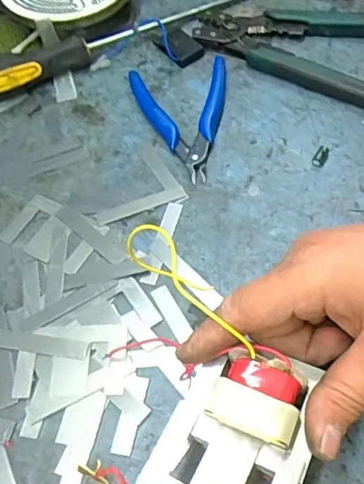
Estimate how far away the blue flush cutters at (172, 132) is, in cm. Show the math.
Opposite edges: (130, 71), (204, 181)
True span ≈ 10.5 cm
Span in the image = √((204 - 130)² + (181 - 71)²) = 133 px
Focal length ≈ 520 px
Depth = focal length · true span / span in the image = 520 · 10.5 / 133 = 41.1 cm
